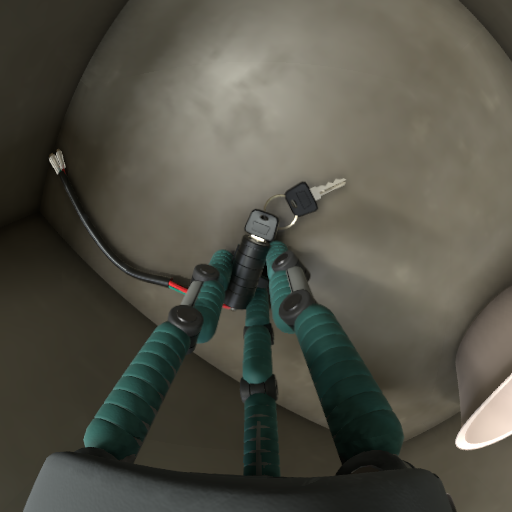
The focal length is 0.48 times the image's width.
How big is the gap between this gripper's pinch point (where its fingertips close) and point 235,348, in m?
0.09

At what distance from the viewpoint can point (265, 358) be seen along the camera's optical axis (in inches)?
4.71

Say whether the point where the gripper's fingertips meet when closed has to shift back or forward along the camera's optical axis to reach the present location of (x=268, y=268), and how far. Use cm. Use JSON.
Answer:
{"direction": "back", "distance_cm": 2.5}

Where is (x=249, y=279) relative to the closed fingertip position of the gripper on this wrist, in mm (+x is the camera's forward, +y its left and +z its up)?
(-9, 2, -1)

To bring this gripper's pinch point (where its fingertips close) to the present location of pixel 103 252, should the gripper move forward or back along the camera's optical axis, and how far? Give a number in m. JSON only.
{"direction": "forward", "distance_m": 0.025}

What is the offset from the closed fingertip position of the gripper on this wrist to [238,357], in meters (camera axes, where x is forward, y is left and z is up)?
(0.060, 0.014, -0.084)

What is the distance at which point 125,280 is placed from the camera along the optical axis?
215 millimetres

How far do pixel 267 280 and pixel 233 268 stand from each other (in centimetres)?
2.5

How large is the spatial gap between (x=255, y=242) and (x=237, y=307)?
4.6cm

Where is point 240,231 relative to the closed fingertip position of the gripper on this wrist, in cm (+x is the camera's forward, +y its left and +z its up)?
(0.8, 0.8, 3.2)

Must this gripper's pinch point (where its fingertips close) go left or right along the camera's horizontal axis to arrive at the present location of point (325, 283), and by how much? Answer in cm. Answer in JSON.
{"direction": "right", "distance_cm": 5.4}

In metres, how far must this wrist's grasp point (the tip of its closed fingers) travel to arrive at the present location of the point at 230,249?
0.03

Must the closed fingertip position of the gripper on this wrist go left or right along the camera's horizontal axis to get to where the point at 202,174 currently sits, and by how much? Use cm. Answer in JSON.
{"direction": "left", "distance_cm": 3.4}

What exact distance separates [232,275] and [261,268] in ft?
0.06

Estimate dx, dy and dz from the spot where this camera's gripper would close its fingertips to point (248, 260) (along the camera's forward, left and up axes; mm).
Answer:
(-13, 2, 12)

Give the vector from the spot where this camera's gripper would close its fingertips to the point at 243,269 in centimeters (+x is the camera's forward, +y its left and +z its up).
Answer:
(-1.1, 0.5, 0.6)

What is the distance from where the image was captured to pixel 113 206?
18.5 cm

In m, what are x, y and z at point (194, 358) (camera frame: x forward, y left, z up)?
(0.231, 0.062, -0.104)

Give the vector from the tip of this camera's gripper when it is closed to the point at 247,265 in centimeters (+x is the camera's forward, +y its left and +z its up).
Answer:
(-1.2, 0.3, 0.8)

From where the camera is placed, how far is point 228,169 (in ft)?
0.52
